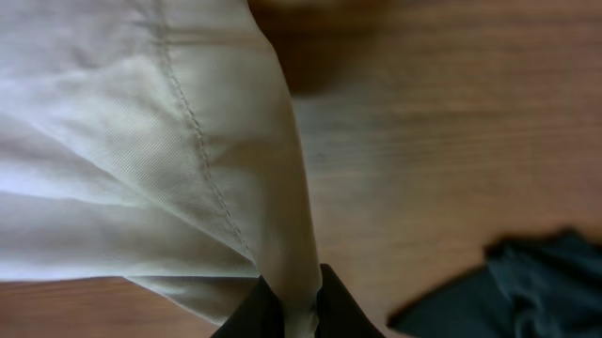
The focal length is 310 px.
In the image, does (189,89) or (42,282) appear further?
(42,282)

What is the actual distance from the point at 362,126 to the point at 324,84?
0.029 meters

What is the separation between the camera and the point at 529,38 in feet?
0.401

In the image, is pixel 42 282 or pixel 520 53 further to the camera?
pixel 42 282

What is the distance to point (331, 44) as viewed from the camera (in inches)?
5.05

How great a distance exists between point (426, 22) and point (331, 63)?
4.1 cm

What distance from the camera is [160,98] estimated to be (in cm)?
14.0

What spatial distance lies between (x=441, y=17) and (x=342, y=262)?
0.534ft

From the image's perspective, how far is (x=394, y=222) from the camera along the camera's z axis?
191 millimetres

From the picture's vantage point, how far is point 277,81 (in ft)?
0.438

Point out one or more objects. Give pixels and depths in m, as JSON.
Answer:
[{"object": "cloth", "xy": [169, 150], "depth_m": 0.150}]

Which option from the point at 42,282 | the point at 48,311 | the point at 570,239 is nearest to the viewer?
the point at 570,239

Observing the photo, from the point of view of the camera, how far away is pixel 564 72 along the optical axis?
129 millimetres

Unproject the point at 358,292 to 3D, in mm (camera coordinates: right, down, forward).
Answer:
(48, 99, 240)

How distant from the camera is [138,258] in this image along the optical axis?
18.8 cm

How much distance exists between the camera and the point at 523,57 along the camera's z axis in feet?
0.415

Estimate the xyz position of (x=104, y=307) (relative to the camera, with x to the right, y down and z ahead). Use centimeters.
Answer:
(-18.1, 13.1, 28.2)

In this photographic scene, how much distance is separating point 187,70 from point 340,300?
11.3 centimetres
